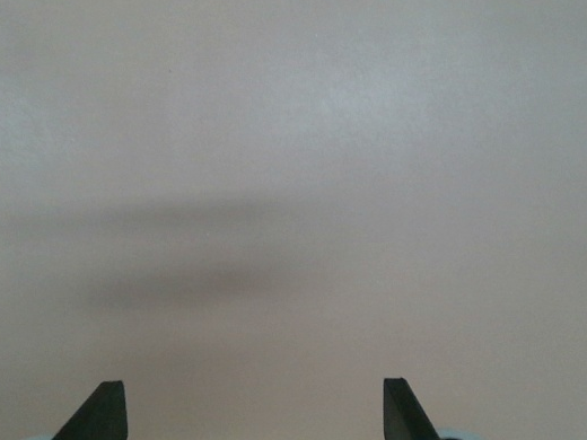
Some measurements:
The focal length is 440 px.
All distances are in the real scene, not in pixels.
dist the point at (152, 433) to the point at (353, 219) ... 0.441 m
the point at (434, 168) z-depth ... 0.579 m
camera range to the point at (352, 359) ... 0.629 m
